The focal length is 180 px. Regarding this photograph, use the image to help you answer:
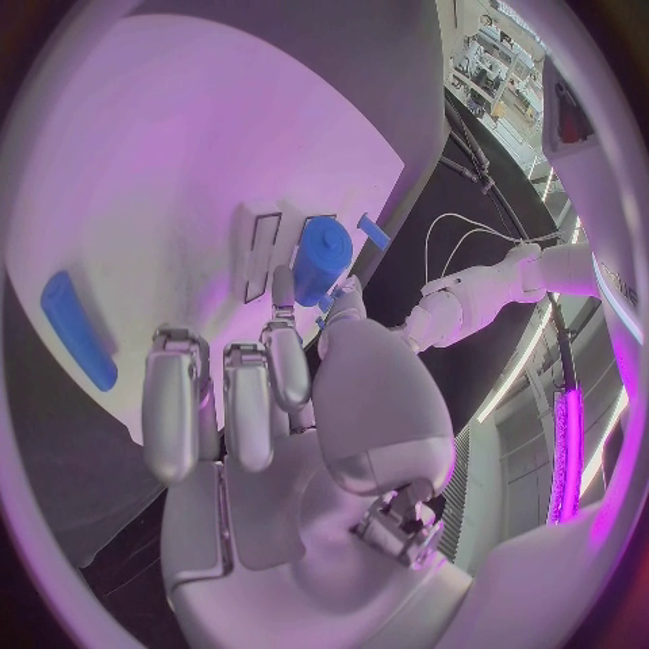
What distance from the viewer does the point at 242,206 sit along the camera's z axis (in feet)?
0.280

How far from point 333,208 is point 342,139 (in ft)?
0.180

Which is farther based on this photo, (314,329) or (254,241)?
(314,329)

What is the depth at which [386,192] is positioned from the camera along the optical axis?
239mm

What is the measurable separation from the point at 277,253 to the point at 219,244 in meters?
0.039

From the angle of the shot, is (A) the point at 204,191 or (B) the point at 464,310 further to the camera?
(B) the point at 464,310

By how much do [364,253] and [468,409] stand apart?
3.608 ft

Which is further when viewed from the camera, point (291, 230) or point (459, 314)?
point (459, 314)

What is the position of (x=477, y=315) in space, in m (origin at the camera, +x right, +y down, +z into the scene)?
(0.307, -0.013, 0.273)

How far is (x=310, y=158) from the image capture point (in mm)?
99

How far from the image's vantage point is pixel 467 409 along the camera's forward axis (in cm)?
86.7

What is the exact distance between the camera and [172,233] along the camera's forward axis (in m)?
0.062

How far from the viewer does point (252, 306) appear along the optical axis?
153 millimetres

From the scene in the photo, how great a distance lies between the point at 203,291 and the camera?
0.097 metres

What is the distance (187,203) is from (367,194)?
19.3 cm

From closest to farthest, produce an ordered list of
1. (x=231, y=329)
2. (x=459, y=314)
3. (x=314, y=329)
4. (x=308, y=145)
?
(x=308, y=145), (x=231, y=329), (x=459, y=314), (x=314, y=329)

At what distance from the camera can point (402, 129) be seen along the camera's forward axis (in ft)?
0.509

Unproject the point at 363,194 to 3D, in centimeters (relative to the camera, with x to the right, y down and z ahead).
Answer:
(5.1, -11.9, 18.5)

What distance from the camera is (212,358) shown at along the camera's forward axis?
14.8cm

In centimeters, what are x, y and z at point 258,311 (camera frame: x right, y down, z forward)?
(-5.6, -1.0, 16.8)

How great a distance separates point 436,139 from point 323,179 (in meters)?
0.404

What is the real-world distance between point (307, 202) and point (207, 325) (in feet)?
0.336

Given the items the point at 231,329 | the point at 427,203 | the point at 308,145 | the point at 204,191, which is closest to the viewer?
the point at 204,191
